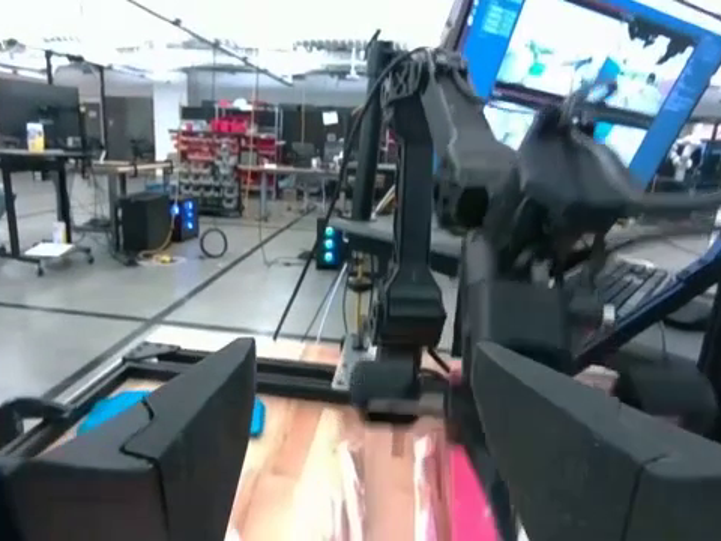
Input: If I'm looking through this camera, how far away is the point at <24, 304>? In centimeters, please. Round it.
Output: It's 286 centimeters away.
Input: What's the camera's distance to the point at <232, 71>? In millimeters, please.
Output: The depth is 4870 millimeters.
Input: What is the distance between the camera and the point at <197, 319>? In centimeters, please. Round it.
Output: The camera is 285 centimeters from the point at <197, 319>.
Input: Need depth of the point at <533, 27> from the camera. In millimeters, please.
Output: About 819 millimeters.
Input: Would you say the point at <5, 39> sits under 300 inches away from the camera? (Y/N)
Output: Y
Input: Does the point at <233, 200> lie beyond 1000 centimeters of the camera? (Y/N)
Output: N
